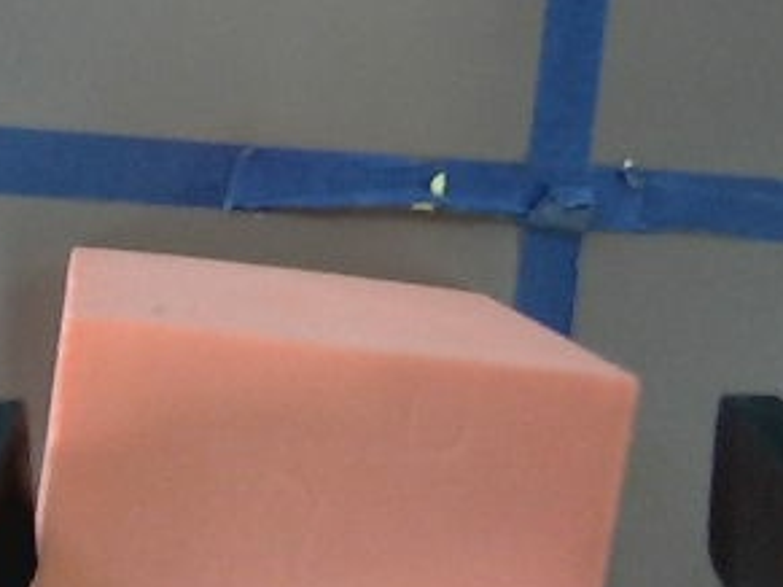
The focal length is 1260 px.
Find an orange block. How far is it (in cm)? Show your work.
Position in the image: (326, 510)
Edges: (40, 511), (603, 581)
Size in the image = √((603 − 40)² + (581 − 511)²) = 567 px
True size ≈ 6.0 cm
Depth = focal length × true size / size in the image = 1260 × 6.0 / 567 = 13.3 cm
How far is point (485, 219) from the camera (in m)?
0.195
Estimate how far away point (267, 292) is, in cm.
16.4
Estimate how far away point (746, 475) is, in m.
0.147
